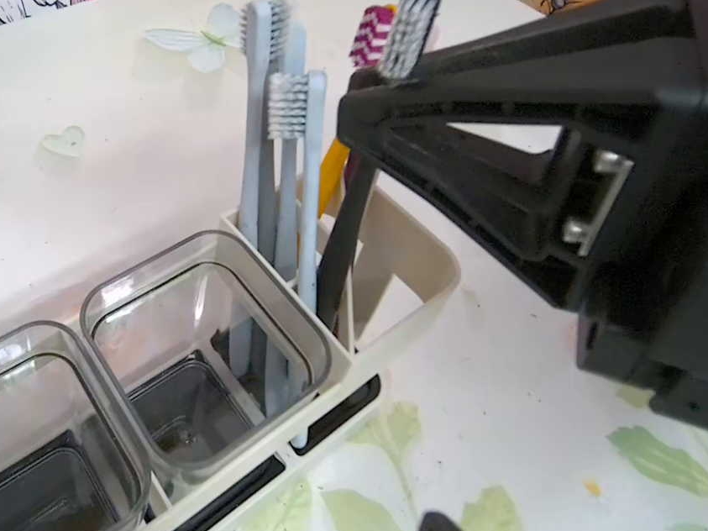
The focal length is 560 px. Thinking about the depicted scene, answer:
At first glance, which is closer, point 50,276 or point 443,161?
point 443,161

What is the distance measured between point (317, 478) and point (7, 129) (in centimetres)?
32.2

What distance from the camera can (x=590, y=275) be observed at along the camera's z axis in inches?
6.55

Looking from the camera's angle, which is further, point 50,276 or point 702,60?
point 50,276

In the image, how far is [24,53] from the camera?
43.4 centimetres

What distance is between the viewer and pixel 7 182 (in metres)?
0.35

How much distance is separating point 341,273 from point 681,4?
0.379 ft

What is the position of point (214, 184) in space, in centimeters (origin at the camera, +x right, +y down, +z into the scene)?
(-10.3, -5.6, 40.5)

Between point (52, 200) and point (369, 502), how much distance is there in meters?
0.27

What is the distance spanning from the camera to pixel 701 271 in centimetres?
13.4

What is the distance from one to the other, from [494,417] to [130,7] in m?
0.46

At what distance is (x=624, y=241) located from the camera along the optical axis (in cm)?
15.8

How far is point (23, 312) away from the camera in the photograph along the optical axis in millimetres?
299

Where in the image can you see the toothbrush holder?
[401,314]

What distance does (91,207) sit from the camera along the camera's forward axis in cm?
36.0

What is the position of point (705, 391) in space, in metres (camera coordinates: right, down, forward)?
(0.071, 0.025, 0.155)

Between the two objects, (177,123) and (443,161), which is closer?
(443,161)

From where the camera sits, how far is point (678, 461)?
377 mm
